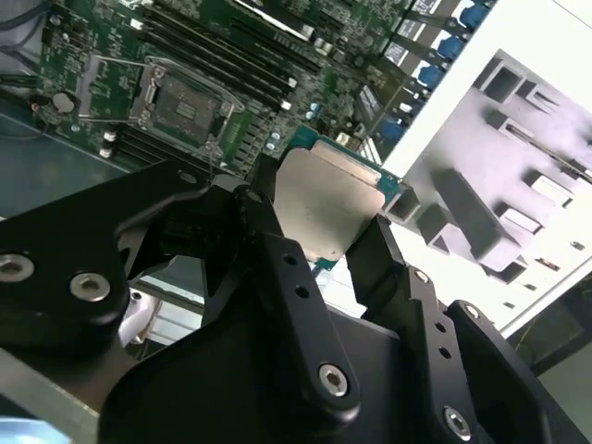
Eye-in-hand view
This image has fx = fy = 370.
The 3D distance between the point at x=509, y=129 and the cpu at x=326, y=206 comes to 31 cm.
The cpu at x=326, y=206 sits 14 cm from the camera.
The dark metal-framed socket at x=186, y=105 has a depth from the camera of 37 cm.
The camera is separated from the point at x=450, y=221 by 41 cm.
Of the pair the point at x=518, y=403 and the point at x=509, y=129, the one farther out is the point at x=509, y=129.
